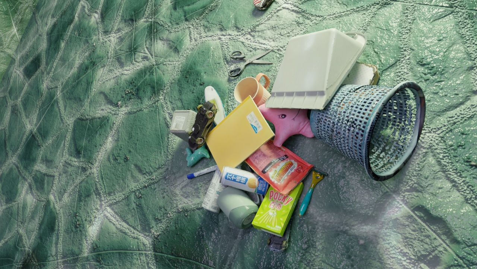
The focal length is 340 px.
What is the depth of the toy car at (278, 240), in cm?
90.8
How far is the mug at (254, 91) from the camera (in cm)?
104.2
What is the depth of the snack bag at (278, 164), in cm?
96.3
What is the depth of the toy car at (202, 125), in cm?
104.7
